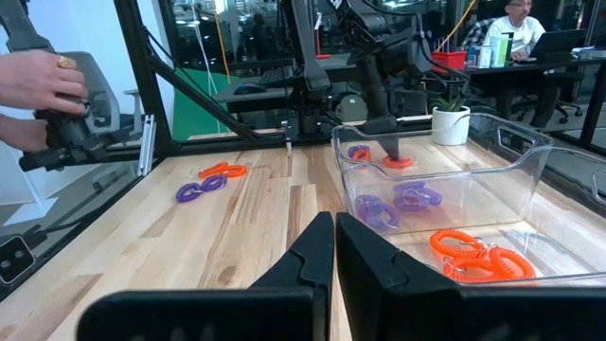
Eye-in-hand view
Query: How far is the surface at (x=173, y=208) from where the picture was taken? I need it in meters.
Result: Approx. 0.507 meters.
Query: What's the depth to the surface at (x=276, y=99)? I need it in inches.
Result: Approx. 41.9 inches.
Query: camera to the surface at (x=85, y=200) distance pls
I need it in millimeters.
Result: Approx. 2459 millimeters.
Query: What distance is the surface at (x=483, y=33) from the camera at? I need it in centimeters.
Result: Approx. 241.3 centimeters.
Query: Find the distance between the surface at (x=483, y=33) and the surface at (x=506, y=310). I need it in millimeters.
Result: Approx. 2962 millimeters.
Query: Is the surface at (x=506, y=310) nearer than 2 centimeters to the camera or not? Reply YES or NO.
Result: NO.
